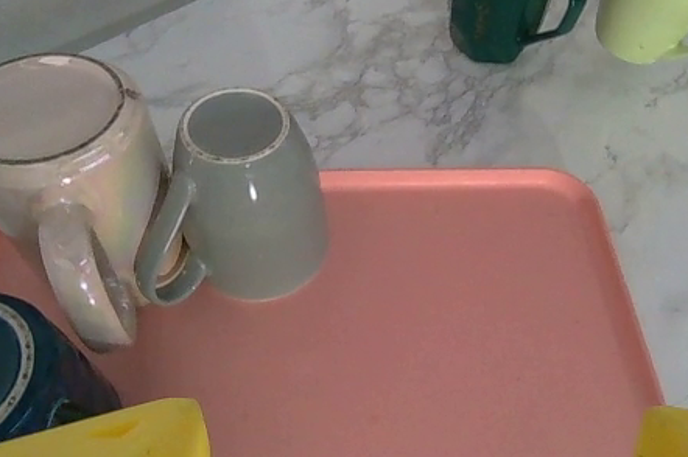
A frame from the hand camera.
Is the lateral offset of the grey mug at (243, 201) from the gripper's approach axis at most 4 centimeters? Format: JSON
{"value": false}
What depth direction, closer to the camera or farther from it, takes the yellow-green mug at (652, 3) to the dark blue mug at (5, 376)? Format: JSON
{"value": "closer"}
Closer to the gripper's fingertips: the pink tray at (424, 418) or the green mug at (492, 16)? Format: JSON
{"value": "pink tray"}
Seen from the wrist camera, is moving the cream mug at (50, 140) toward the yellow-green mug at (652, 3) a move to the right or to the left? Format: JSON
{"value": "right"}
